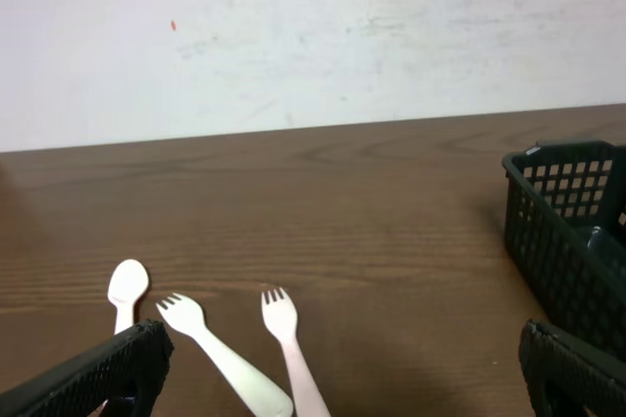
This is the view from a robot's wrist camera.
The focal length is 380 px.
Q1. Left or right: which way must the jaws travel to line up with the dark basket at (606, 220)? Tell me briefly.
A1. Should be right.

Q2. how far do my fingers have to go to hit the fork at (266, 400), each way
Reply in plain English.
A2. Roughly 4.8 cm to the left, 14.5 cm down and 9.3 cm forward.

Q3. Determine if the end effector, advanced 10 cm along its pointing direction, would still be short of the white spoon at (130, 279).
A3. Yes.

